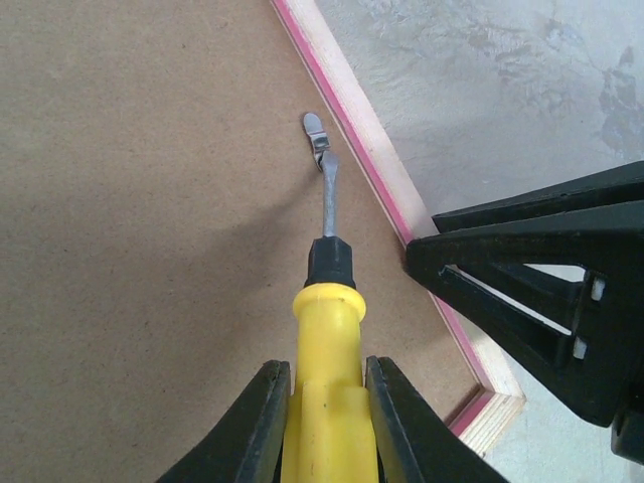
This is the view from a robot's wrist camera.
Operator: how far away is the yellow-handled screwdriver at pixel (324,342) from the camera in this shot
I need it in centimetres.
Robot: 9.0 centimetres.
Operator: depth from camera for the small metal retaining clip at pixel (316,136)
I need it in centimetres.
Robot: 15.2 centimetres.
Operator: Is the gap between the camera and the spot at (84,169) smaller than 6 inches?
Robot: Yes.
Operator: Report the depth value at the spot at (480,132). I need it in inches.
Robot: 8.5 inches.
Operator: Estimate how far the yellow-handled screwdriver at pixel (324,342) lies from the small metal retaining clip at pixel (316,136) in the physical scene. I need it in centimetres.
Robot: 8.9 centimetres.
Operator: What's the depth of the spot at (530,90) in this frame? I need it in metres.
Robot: 0.245 metres.
